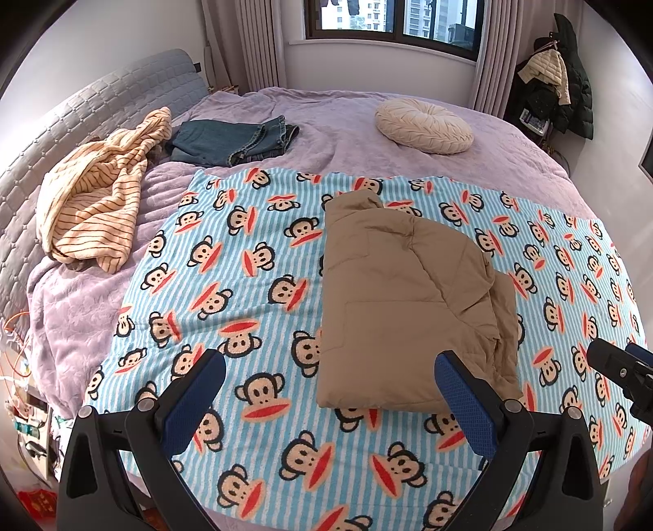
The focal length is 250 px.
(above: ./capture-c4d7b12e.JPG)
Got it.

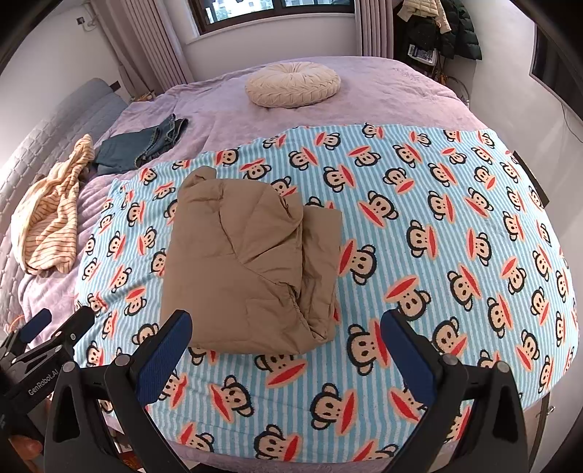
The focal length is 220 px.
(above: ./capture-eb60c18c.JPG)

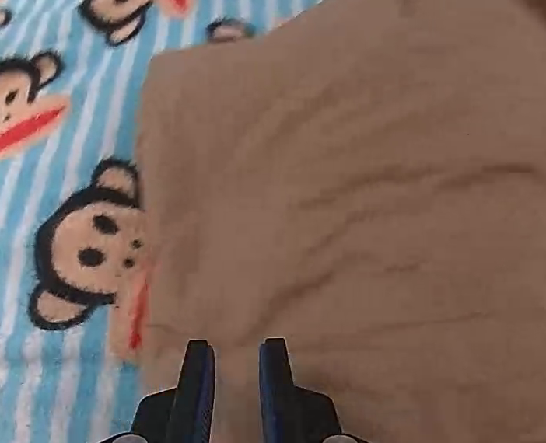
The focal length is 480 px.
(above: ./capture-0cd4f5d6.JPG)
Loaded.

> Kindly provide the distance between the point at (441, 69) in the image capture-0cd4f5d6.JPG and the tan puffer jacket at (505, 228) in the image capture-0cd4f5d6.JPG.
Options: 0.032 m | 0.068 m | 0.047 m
0.068 m
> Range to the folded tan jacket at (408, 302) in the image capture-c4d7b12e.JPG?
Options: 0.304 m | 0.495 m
0.304 m
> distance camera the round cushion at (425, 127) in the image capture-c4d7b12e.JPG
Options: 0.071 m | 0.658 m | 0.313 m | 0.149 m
0.658 m
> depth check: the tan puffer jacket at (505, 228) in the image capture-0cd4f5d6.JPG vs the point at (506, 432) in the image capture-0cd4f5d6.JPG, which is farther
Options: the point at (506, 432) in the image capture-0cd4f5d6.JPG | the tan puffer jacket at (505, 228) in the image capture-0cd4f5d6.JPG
the tan puffer jacket at (505, 228) in the image capture-0cd4f5d6.JPG
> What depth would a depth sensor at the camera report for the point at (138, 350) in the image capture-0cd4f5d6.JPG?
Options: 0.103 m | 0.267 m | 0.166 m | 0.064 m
0.166 m
